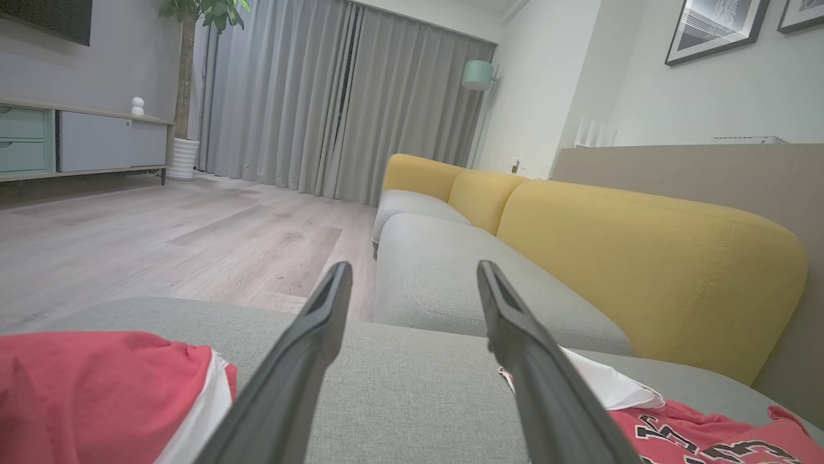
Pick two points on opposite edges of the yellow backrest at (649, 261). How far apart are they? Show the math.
Actual size ~ 39.1 cm
Edge pixels: (629, 339), (666, 197)
Size in pixels = sqrt((666 - 629)**2 + (339 - 197)**2) = 147 px
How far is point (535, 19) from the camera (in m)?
2.493
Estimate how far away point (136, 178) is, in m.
2.441
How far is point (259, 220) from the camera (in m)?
2.111
